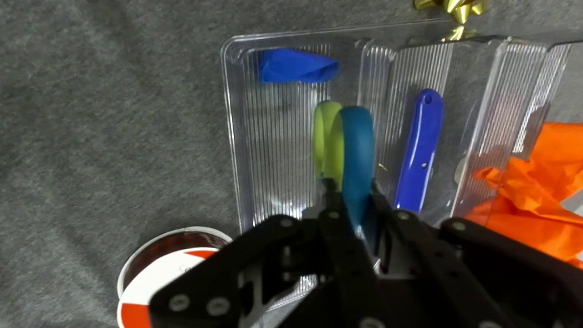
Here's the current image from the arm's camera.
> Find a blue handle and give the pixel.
(421, 150)
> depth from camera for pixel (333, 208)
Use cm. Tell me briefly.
Pixel (333, 208) lies at roughly 13.4 centimeters from the camera.
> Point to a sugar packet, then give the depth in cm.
I don't see a sugar packet.
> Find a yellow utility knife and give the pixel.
I don't see the yellow utility knife anywhere in the frame.
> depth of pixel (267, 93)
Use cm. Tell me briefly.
In this image, the depth of pixel (267, 93) is roughly 23.9 centimeters.
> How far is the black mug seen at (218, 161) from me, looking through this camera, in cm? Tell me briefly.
This image doesn't seem to have a black mug in it.
